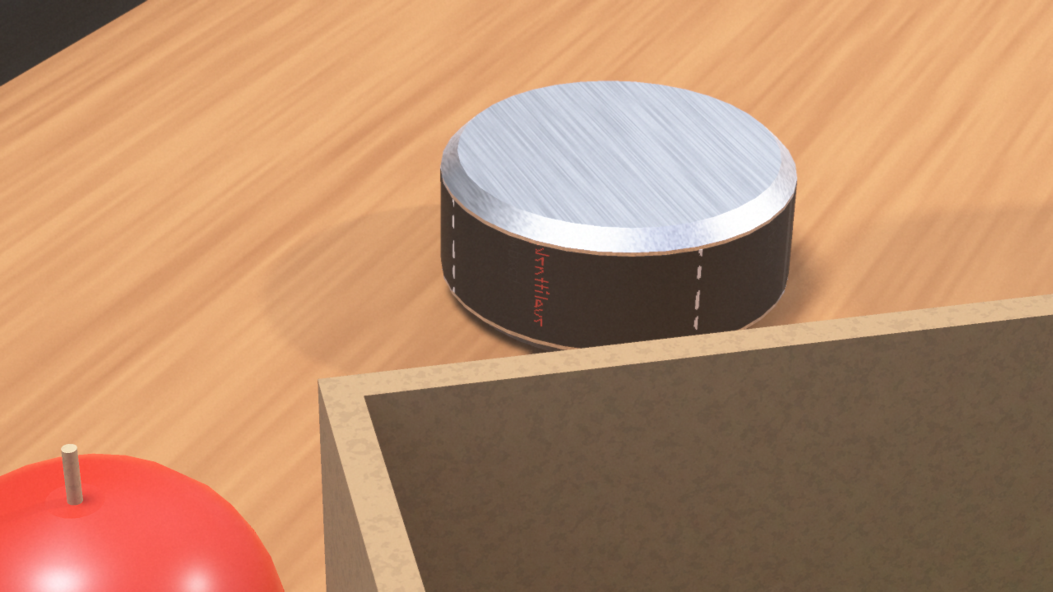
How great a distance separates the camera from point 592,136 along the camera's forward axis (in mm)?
512

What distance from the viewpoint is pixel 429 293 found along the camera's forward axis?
20.31 inches

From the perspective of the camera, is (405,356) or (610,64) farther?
(610,64)

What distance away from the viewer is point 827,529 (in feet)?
0.95

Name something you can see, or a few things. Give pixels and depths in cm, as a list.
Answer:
- can (615,215): 47.8 cm

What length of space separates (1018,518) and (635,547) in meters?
0.06

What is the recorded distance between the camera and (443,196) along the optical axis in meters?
0.50

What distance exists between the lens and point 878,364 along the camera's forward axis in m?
0.28

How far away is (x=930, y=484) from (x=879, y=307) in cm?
22.7

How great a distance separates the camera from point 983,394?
0.28 metres

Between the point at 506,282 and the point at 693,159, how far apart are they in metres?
0.06

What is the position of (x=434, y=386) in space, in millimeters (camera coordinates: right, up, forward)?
(-11, -11, 262)

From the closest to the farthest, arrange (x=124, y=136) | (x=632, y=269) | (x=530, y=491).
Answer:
(x=530, y=491), (x=632, y=269), (x=124, y=136)

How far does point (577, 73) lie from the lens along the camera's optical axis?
626 mm

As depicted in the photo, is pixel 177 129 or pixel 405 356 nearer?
pixel 405 356

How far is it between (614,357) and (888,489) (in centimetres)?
4.7

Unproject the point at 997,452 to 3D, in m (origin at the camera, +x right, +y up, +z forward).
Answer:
(0.064, -0.021, 0.289)

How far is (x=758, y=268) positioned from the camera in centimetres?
49.0
